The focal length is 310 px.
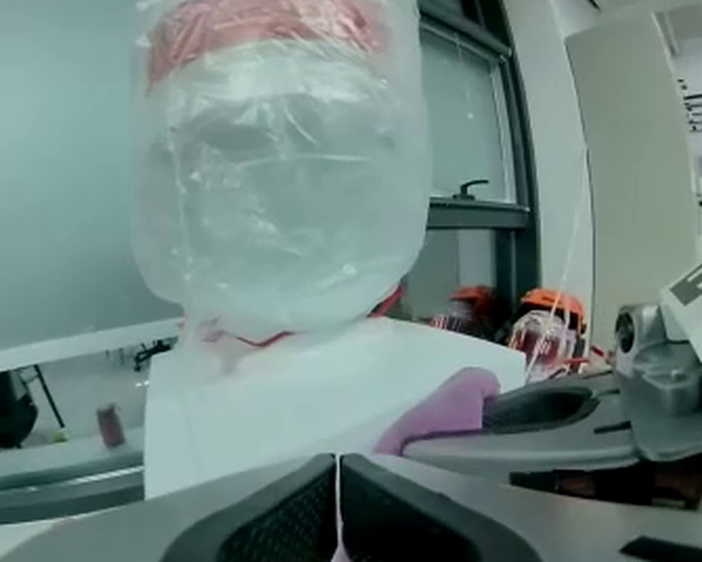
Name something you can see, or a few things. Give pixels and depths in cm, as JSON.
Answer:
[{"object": "dispenser", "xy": [286, 395], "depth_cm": 19.2}]

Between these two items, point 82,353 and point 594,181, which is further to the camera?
point 594,181

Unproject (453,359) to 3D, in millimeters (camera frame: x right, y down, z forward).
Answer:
(80, 61, 237)

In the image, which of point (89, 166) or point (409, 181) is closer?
point (409, 181)

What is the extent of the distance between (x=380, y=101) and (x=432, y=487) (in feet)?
0.709

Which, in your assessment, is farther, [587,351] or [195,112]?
[587,351]

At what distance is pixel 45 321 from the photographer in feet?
1.767

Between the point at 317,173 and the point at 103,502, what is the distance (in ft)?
2.956

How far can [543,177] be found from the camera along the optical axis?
1.294 metres

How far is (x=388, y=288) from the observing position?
25.8 cm

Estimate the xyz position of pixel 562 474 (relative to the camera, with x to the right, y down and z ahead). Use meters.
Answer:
(0.073, 0.065, 0.086)

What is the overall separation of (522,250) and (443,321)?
511mm

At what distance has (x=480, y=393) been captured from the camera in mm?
152

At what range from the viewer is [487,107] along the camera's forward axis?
131.8cm

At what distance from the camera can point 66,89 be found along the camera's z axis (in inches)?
21.05

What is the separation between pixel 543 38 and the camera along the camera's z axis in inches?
45.40

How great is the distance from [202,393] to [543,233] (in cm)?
151.8

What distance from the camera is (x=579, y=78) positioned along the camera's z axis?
3.532 feet
